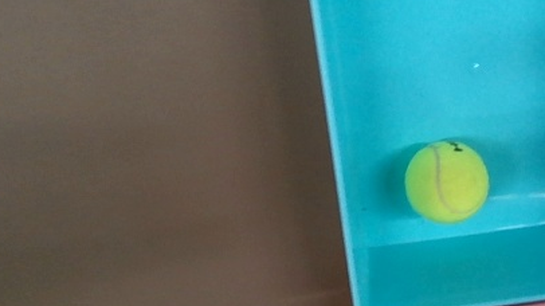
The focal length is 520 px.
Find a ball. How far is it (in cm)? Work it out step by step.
Pixel: (446, 180)
Opposite edges: (404, 182), (487, 182)
Span in pixels = 487 - 404 = 83 px
Physical span ≈ 6.4 cm
Depth = focal length · physical span / span in pixels = 520 · 6.4 / 83 = 40.1 cm
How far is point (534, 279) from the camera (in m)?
0.404
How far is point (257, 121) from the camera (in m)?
0.431
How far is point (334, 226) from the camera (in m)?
0.467
